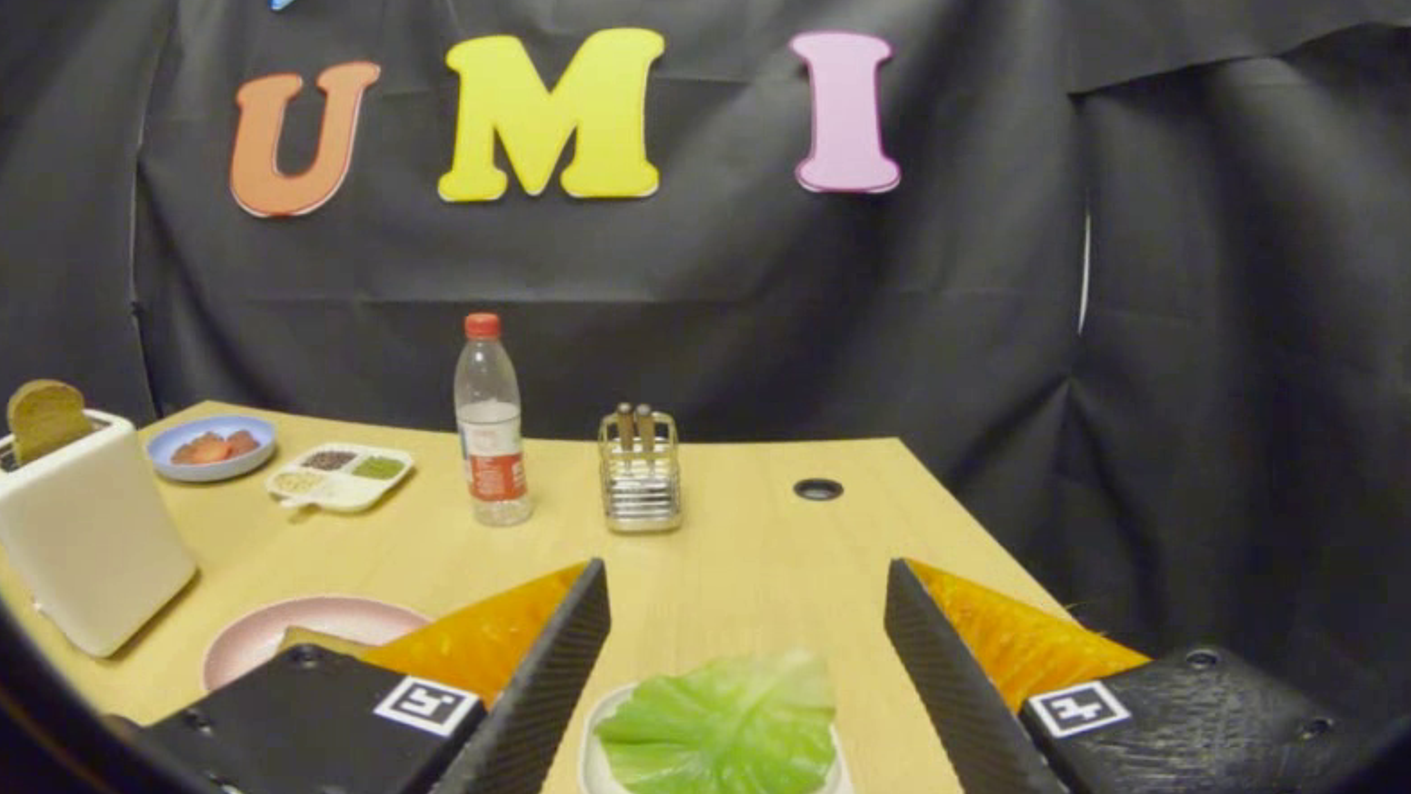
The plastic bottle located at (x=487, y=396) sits 46.9 centimetres from the camera.
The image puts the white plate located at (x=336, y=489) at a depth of 46.2 centimetres.
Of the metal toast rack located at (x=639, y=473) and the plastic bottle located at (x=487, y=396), the metal toast rack is less tall.
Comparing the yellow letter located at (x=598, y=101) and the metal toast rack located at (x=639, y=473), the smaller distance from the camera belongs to the metal toast rack.
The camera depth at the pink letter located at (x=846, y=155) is 87.4 centimetres.
